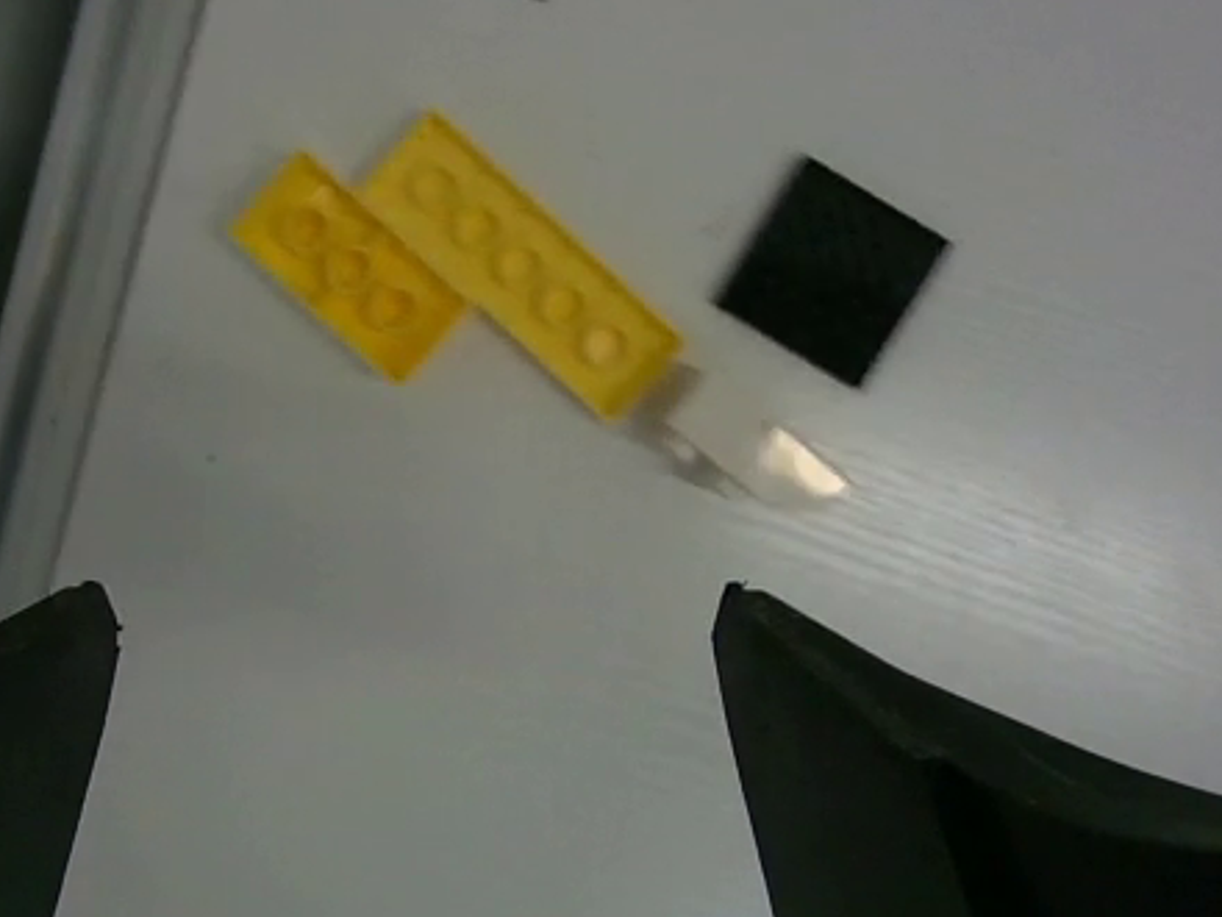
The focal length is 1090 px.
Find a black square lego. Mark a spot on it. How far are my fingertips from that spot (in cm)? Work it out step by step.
Where the fingertips would meet: at (411, 612), depth ≈ 14.9 cm
Black square lego: at (834, 265), depth ≈ 30.3 cm
Ahead = object depth − fingertip depth = 30.3 − 14.9 = 15.4 cm
Right of the fingertips ≈ 11.1 cm
Down from the fingertips ≈ -7.7 cm
Straight-line distance = √(ahead² + right² + down²) = √(15.4² + 11.1² + (-7.7)²) = 20.5 cm
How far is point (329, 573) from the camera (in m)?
0.318
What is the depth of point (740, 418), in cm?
27.8
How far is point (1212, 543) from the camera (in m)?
0.304
